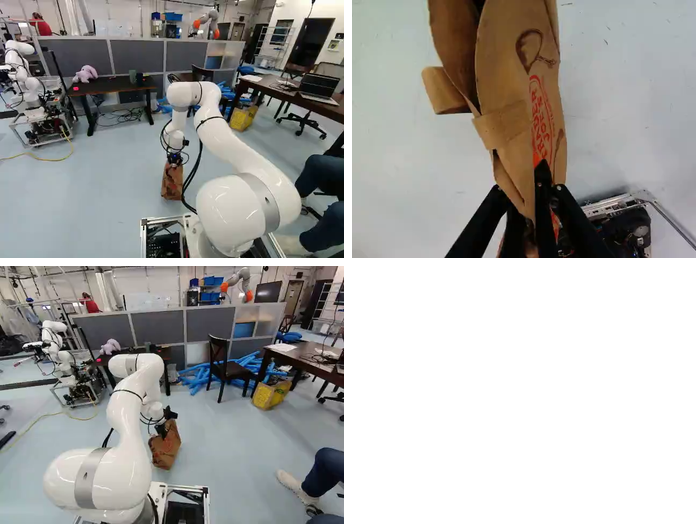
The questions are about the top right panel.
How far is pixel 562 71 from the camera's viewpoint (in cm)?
42.1

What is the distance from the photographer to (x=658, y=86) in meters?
0.428

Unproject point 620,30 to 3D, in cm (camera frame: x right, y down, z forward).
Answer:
(27.8, -32.3, 38.1)

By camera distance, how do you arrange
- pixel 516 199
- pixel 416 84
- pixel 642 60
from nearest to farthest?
pixel 516 199 → pixel 642 60 → pixel 416 84

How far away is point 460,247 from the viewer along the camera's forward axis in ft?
0.259

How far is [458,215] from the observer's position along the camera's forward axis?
0.672m

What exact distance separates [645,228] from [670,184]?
276 mm

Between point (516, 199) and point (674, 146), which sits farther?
point (674, 146)

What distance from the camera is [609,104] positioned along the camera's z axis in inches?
17.77

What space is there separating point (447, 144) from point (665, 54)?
0.851m

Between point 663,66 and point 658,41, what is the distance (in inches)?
3.10

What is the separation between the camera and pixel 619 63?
0.410 m

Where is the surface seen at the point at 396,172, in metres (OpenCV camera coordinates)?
(-0.634, 0.176, 0.589)

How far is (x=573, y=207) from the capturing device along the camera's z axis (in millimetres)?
104

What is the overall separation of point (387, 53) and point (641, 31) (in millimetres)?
842

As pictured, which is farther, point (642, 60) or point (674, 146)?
point (674, 146)

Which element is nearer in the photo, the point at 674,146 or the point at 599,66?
the point at 599,66

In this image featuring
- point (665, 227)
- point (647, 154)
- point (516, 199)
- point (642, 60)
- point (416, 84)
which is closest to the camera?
point (516, 199)

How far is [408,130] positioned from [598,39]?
771 mm

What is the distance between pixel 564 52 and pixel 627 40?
0.198 metres

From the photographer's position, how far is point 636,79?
0.423 m

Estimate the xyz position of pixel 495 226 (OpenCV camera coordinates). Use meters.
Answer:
(-0.030, 0.081, 0.114)

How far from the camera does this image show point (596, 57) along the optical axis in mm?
406
